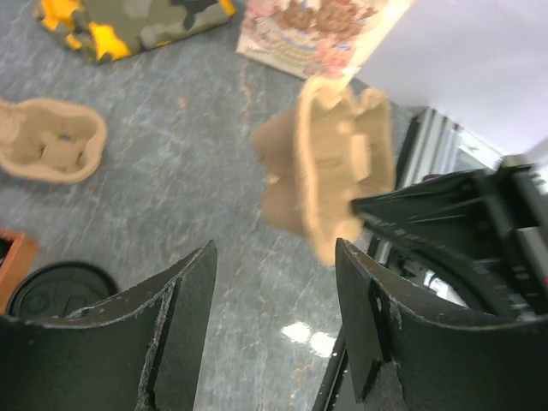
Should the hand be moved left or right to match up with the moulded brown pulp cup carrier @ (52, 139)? Left, no doubt.
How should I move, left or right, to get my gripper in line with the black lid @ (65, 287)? Left!
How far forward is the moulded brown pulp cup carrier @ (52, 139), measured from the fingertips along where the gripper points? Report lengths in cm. About 26.1 cm, forward only.
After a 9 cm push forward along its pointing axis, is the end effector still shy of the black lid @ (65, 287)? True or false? False
